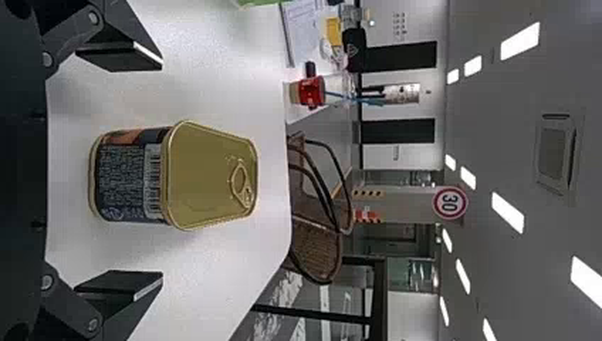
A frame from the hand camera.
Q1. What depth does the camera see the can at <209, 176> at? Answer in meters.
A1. 0.18

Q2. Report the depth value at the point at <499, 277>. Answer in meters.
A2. 4.84

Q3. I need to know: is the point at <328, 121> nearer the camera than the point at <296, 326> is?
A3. no

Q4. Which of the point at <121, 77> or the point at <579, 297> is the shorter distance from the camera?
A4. point at <121, 77>

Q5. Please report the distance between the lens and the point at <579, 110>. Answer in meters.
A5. 2.90

